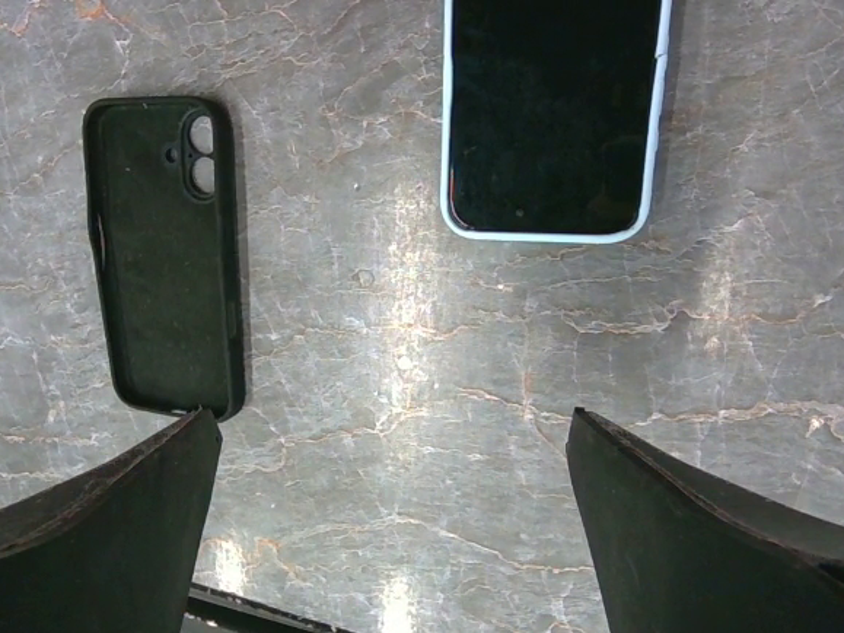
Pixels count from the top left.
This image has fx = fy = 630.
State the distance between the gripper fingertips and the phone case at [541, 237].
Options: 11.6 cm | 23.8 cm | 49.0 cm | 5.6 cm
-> 11.6 cm
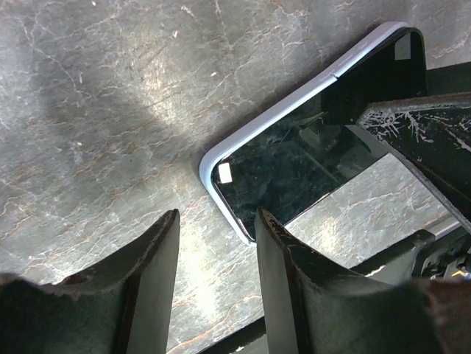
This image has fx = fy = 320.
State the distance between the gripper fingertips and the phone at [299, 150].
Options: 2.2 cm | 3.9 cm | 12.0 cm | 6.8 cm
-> 6.8 cm
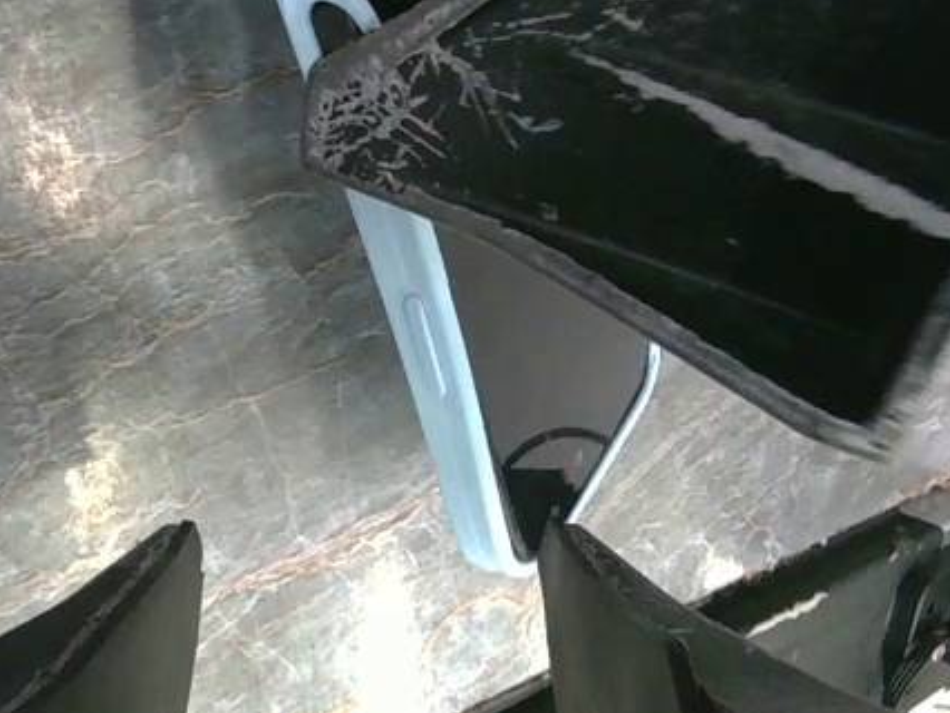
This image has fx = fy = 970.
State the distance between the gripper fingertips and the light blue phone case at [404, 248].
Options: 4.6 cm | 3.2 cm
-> 4.6 cm
